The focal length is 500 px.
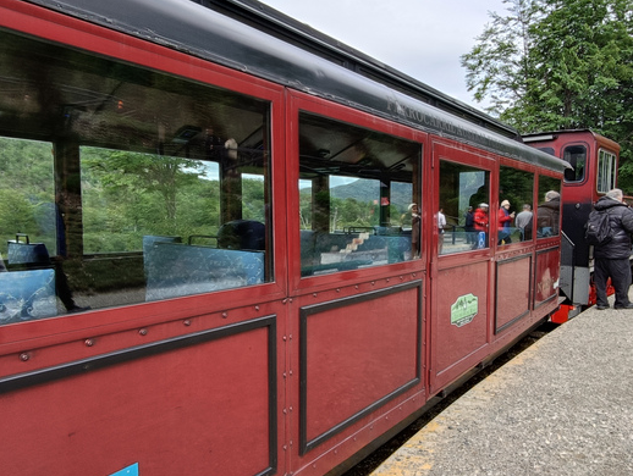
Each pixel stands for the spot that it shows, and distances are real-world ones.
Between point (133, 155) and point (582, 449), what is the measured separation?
289 centimetres

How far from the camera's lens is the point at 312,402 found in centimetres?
224

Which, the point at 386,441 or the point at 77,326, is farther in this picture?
the point at 386,441

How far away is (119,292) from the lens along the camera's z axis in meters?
1.74

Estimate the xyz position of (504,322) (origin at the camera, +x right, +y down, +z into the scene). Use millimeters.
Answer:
(1767, 801, 4548)

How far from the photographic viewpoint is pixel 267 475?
2017 millimetres

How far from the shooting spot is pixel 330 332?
7.64ft

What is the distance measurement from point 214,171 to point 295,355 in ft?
2.75

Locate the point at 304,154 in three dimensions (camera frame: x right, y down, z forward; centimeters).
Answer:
(-5, -36, 218)

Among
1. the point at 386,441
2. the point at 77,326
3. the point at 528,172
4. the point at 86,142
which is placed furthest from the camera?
the point at 528,172

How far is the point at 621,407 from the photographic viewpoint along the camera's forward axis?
3.38m

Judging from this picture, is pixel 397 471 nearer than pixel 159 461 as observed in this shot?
No

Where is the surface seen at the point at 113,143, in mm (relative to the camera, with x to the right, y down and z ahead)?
(-772, -357, 1972)

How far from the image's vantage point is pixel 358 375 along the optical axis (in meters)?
2.55

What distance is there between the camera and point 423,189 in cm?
304

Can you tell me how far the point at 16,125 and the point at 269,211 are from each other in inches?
42.0

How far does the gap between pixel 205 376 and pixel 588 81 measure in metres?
14.9

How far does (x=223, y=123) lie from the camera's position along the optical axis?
1956 mm

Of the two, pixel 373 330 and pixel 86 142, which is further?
pixel 373 330

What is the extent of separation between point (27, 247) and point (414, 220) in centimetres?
205

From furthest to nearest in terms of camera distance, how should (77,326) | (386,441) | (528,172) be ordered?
(528,172)
(386,441)
(77,326)

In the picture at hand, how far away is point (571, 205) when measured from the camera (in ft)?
24.5

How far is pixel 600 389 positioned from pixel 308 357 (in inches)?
109
